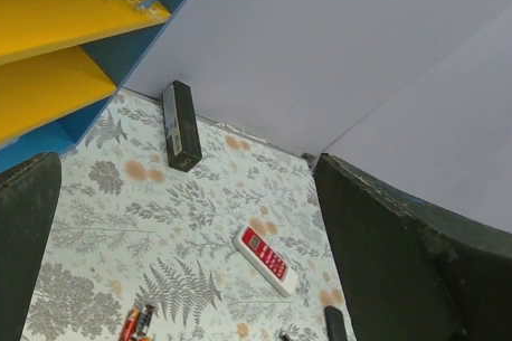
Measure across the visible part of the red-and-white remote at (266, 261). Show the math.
Real size ≈ 13.5 cm
Endpoints: (238, 233), (294, 289)
Size in pixels = sqrt((294 - 238)^2 + (289 - 233)^2) = 79 px
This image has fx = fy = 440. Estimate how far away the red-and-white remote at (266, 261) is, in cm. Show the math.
Distance from the camera = focal length * real size / size in pixels = 440 * 13.5 / 79 = 75.2 cm
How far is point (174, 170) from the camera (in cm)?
77.8
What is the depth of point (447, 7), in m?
0.85
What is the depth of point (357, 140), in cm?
105.8
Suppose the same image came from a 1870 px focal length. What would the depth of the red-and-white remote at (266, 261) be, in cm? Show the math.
Distance from the camera = focal length * real size / size in pixels = 1870 * 13.5 / 79 = 319.6 cm
